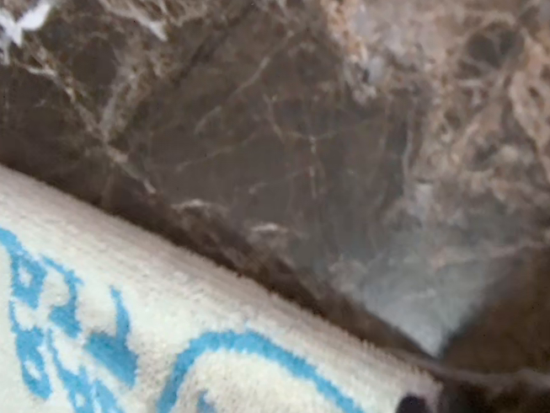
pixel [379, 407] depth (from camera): 0.103 m
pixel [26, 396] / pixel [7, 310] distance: 0.021 m
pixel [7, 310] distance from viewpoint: 0.173 m
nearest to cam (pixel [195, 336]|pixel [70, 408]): pixel [195, 336]
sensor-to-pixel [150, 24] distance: 0.121 m
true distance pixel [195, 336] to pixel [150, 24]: 0.059 m
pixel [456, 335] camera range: 0.095 m
